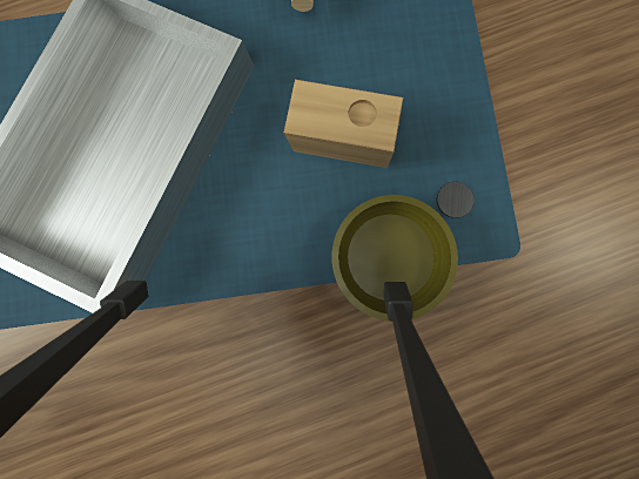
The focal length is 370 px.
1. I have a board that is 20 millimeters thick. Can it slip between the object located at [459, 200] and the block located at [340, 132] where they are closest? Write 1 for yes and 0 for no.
1
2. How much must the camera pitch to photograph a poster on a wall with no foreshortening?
85 degrees
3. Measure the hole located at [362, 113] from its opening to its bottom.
4 millimeters
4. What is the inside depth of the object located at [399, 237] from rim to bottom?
19 millimeters
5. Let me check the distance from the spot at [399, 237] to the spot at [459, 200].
45 millimeters
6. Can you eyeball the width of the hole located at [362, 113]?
16 millimeters
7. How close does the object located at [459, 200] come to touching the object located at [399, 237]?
14 millimeters
